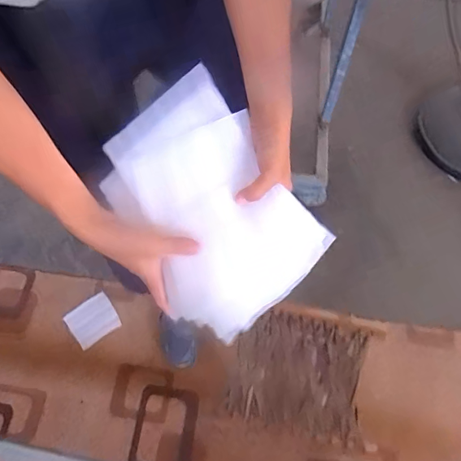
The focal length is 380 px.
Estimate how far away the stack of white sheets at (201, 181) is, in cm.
42.8
